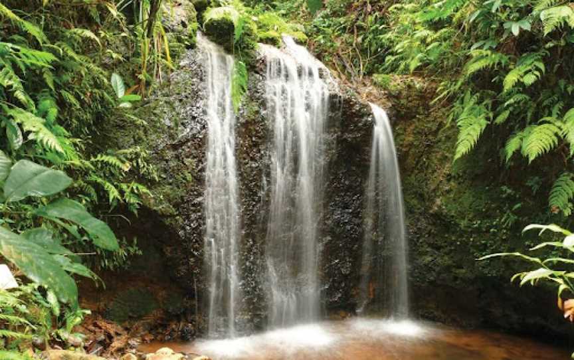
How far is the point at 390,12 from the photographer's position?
21.7ft

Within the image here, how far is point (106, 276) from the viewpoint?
3.69m

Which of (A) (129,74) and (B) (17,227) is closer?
(B) (17,227)

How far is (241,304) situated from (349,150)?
2.26m

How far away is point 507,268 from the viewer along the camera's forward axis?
4.65m

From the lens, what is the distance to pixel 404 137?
5445 mm

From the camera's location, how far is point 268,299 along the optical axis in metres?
4.54

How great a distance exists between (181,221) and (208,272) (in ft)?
1.95

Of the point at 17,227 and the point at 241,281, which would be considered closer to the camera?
the point at 17,227

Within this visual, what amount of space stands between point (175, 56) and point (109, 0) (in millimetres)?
822

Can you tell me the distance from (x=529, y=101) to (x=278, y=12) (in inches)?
180

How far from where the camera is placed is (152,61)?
4.12 m

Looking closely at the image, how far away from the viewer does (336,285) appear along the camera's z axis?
5.04 meters

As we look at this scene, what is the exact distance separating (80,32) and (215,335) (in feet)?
9.94

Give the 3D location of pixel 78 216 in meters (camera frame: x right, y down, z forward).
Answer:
(-0.82, 0.14, 1.63)

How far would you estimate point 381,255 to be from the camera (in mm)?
5305

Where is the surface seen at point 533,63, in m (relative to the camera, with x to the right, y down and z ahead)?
(2.56, -1.21, 4.28)

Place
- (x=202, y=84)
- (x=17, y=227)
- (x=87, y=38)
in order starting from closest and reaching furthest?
1. (x=17, y=227)
2. (x=87, y=38)
3. (x=202, y=84)

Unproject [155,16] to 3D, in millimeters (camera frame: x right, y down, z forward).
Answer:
(-1272, -1579, 3977)

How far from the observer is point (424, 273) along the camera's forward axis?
17.1 ft

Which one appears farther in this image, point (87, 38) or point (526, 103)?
point (526, 103)

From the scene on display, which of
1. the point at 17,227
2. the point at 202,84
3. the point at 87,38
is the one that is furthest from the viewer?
the point at 202,84

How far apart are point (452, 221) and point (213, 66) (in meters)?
3.36
